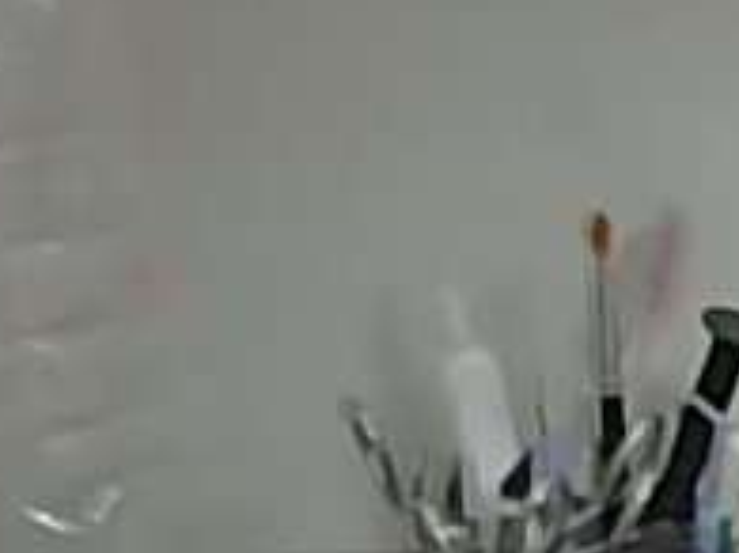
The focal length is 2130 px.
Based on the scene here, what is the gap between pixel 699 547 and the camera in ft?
1.789

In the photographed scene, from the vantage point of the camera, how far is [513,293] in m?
0.648

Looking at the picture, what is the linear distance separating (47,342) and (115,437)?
32 mm

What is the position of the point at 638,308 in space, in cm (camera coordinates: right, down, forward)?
(7.5, 0.9, 58.9)

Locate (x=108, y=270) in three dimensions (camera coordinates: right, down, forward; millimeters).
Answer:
(-70, -1, 581)

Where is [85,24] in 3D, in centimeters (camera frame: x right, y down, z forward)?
(-7.3, -6.5, 56.7)

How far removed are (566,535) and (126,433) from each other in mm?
125

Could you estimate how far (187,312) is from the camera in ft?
1.952

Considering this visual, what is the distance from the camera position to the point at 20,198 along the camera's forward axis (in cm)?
56.9

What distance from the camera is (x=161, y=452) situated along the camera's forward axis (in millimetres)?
593

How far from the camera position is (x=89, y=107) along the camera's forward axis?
570mm

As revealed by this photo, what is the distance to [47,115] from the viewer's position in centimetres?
56.5

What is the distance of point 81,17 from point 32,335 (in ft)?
0.280

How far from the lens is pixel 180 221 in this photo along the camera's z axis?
1.946 feet

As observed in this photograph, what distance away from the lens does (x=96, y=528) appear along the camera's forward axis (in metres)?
0.580
